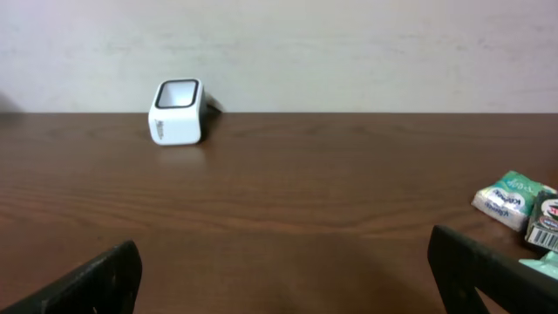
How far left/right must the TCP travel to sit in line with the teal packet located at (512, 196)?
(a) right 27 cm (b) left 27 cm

a

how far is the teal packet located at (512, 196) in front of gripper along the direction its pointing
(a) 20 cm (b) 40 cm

a

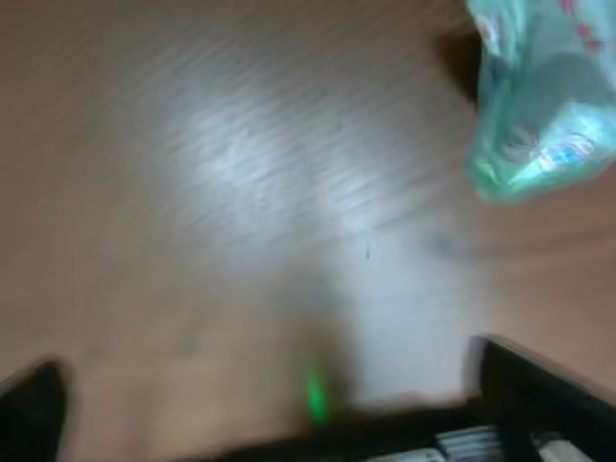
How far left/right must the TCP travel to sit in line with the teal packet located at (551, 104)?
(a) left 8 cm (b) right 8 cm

b

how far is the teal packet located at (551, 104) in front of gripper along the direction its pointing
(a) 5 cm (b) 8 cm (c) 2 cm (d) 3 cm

a

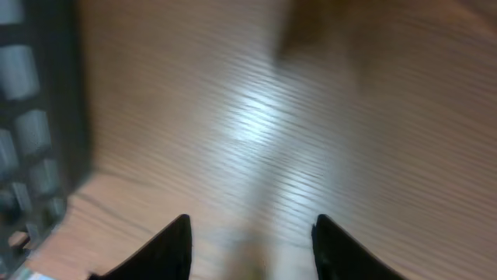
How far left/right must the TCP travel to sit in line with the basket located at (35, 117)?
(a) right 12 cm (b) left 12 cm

b

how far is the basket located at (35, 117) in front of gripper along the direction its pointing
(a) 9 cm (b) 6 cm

b

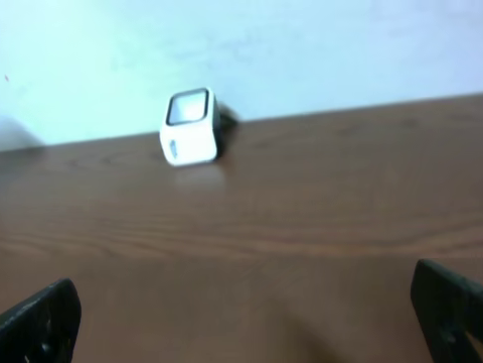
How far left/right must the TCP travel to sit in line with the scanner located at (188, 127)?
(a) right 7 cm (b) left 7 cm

b

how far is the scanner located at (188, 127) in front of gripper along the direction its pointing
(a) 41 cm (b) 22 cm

a

